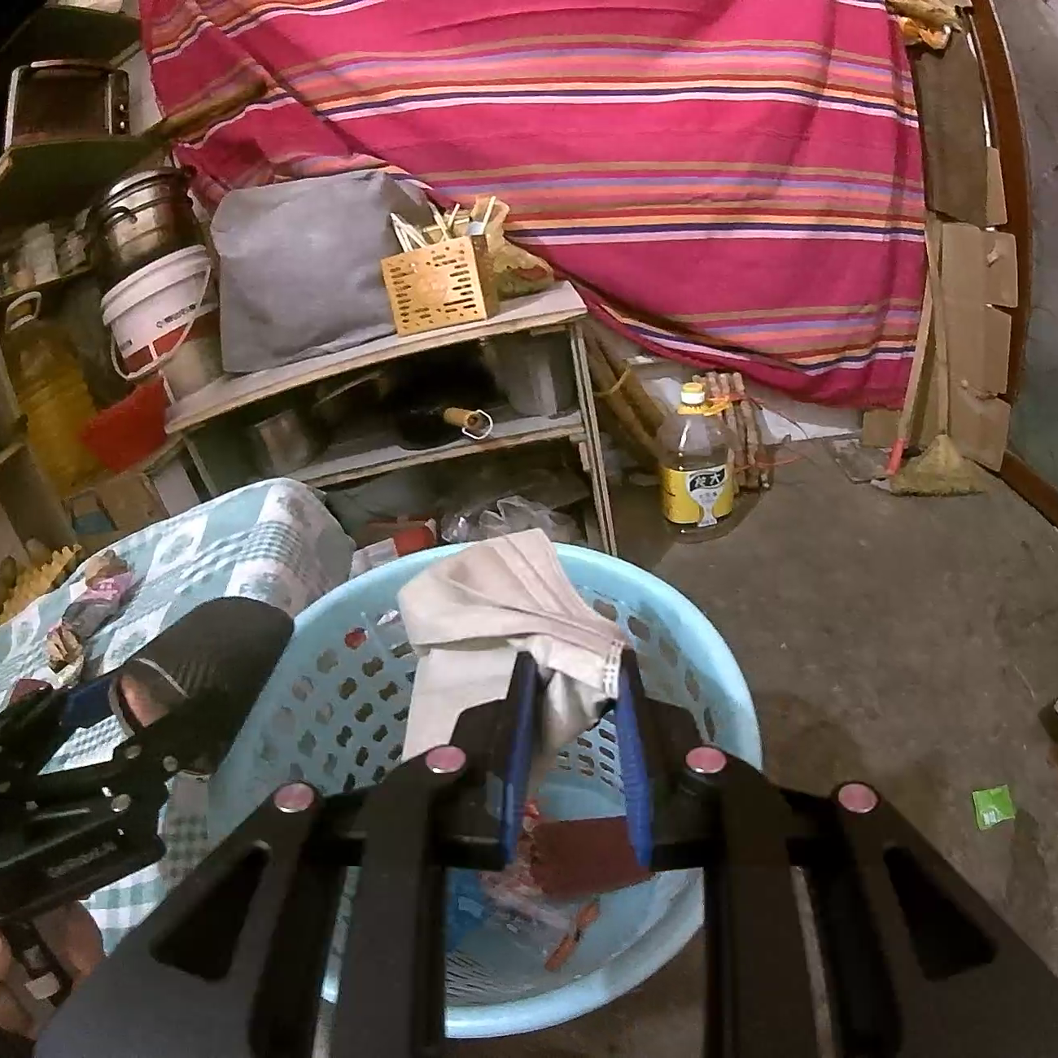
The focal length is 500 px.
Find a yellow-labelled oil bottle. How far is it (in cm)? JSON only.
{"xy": [694, 442], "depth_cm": 99.1}
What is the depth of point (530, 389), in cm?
80.5
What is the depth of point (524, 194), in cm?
83.3
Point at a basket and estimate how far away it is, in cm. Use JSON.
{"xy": [441, 284], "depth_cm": 65.3}
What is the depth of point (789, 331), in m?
1.05
